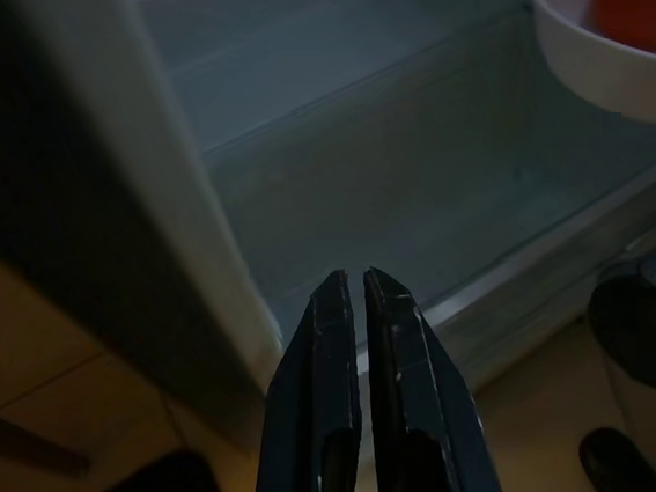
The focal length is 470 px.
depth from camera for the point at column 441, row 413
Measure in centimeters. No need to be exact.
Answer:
I'd say 7 cm.
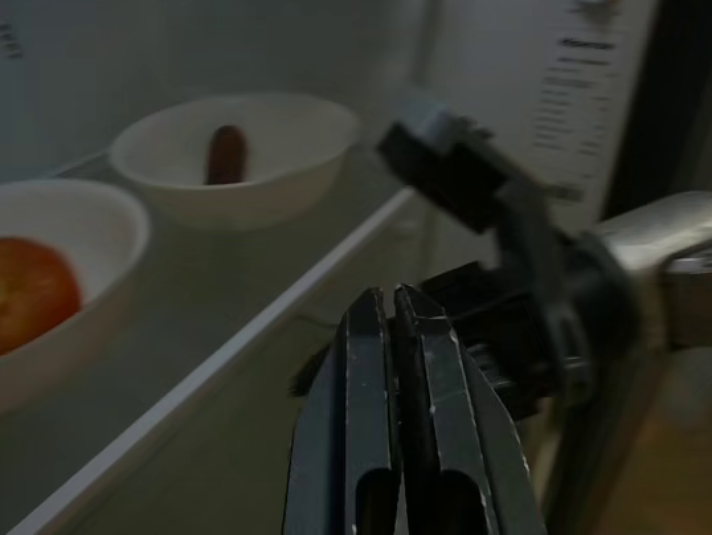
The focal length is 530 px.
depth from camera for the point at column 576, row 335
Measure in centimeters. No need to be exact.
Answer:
I'd say 18 cm.
